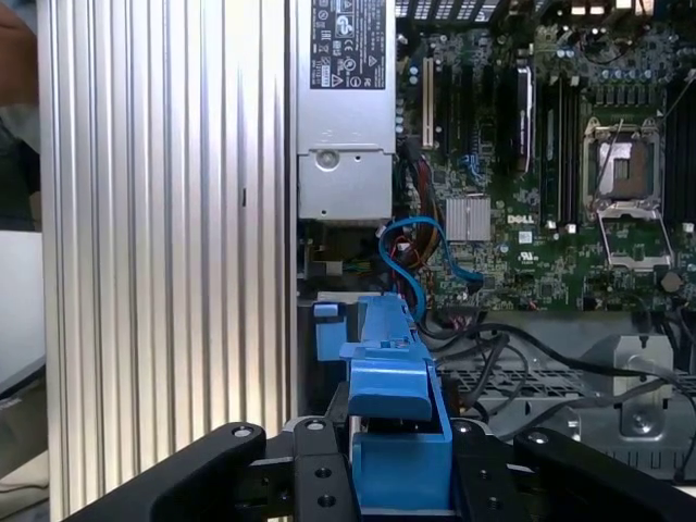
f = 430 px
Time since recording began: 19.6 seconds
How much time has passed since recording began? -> 19.6 seconds
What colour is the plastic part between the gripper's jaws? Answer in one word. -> Blue
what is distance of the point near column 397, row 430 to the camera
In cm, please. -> 11.7
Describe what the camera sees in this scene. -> A black gripper reaches in from the bottom, around a blue plastic part inside an opened computer. A green circuit board with slots and cables is at the upper right, and a silver power supply sits beside it. A large ridged silver metal panel fills much of the left side.
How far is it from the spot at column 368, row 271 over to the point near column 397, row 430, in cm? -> 26.6
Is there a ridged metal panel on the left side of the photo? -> Yes, there is.
